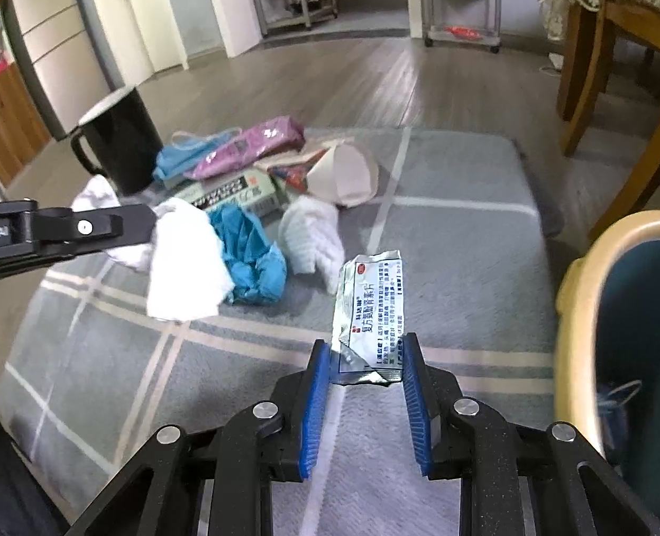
I want to know how far the cream-rimmed bin at <625, 235> is from the camera. Tell me briefly.
=> Depth: 13.9cm.
In terms of distance to the camera, which is greater: the point at <335, 340> or the point at <328, 305>? Tell me briefly.
=> It's the point at <328, 305>.
The printed medicine sachet at <371, 309> or the point at <467, 288>, farther from camera? Tell me briefly.
=> That's the point at <467, 288>.
What is the depth value of the point at <395, 516>? Tell me briefly.
=> Close to 11.6cm.
Please estimate how far the cream-rimmed bin at <625, 235> lies from the printed medicine sachet at <371, 309>. Tell me briefly.
=> Around 17.0cm, point to point.
